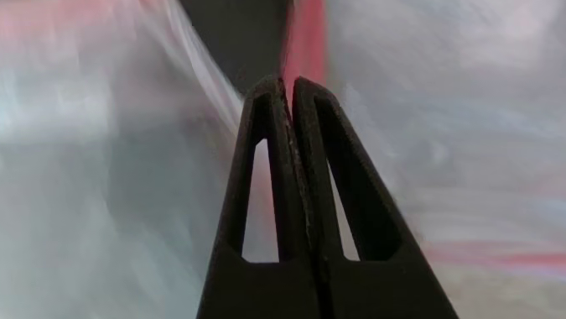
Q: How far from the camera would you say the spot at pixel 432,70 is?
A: Around 0.299 metres.
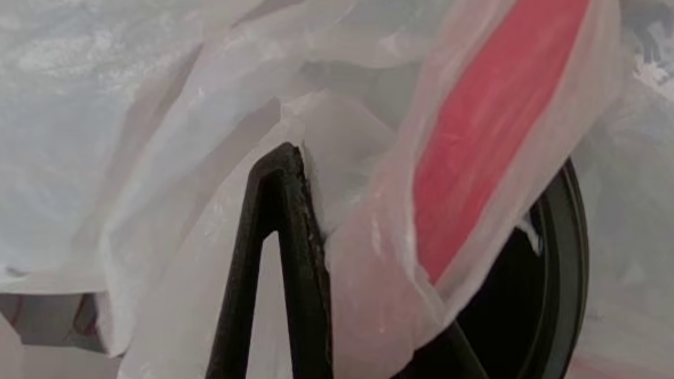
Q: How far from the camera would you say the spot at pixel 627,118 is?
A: Around 0.416 metres.
